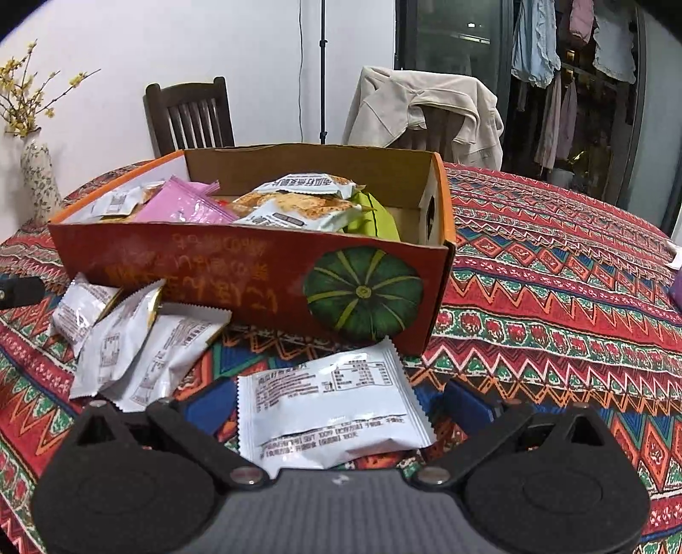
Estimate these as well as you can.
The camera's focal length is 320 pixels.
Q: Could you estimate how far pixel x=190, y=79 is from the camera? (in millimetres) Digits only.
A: 782
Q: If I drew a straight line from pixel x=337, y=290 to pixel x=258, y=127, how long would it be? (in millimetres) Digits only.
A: 1430
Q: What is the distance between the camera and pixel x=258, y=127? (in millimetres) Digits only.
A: 1258
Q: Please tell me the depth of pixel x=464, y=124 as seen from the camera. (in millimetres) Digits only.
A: 885
